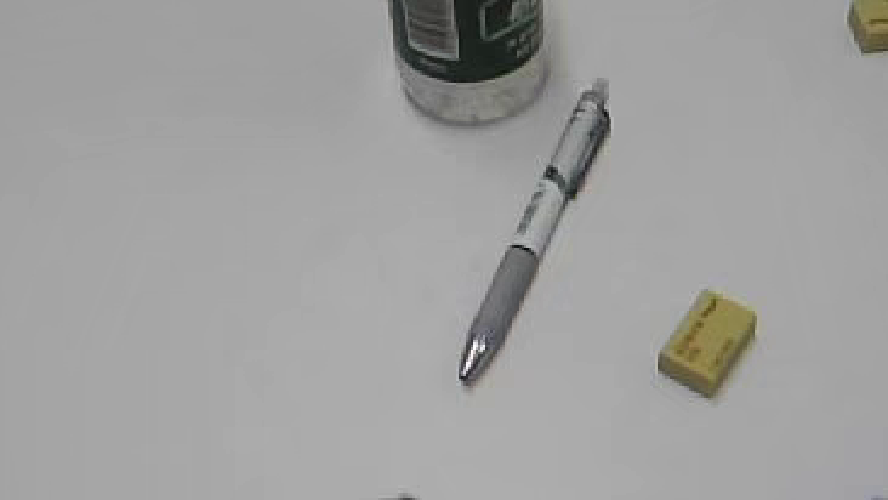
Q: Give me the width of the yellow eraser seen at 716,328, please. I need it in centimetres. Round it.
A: 2
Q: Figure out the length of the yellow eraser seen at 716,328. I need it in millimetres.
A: 33
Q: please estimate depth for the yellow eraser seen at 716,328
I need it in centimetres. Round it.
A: 40
